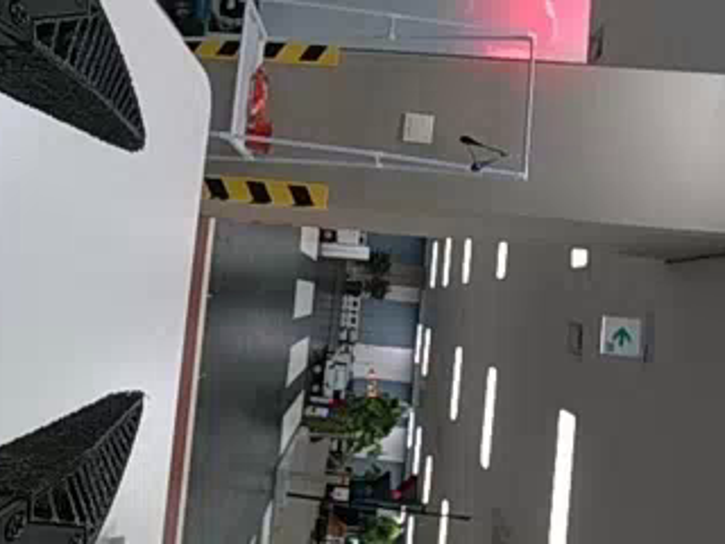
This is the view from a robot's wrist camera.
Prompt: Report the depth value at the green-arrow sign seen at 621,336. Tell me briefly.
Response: Approximately 2.97 m.

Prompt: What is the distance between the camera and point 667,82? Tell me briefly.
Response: The depth is 2.11 m.

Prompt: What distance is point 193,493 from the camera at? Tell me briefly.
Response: Depth: 3.13 m.

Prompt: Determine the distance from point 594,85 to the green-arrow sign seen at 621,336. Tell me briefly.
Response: They're about 1.55 m apart.

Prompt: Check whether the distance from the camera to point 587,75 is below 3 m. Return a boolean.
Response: true

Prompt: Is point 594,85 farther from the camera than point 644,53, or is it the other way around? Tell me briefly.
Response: I'd go with point 644,53.

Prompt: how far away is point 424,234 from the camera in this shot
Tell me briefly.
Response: 2.84 m from the camera.

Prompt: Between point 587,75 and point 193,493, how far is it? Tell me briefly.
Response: About 3.23 m.

